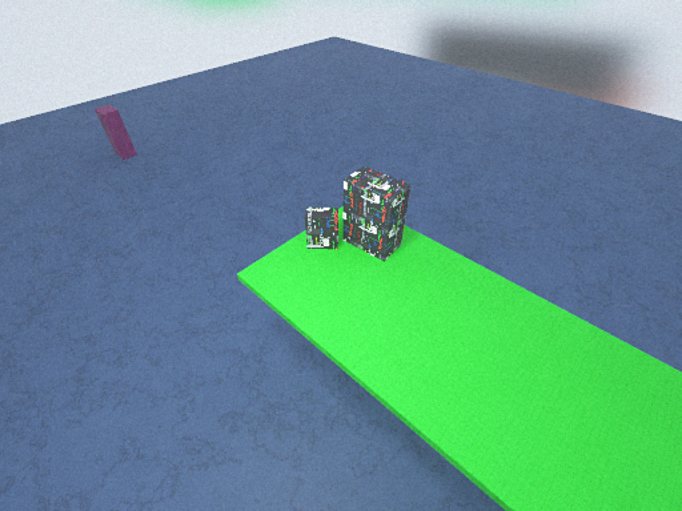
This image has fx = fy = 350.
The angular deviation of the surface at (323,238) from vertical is 0 degrees.
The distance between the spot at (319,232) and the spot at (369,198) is 20.7 centimeters.
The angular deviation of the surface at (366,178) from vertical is 90 degrees.
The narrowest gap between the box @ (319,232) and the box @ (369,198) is 1.6 centimeters.
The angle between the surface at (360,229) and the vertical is 0 degrees.
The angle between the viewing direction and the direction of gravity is 46 degrees.
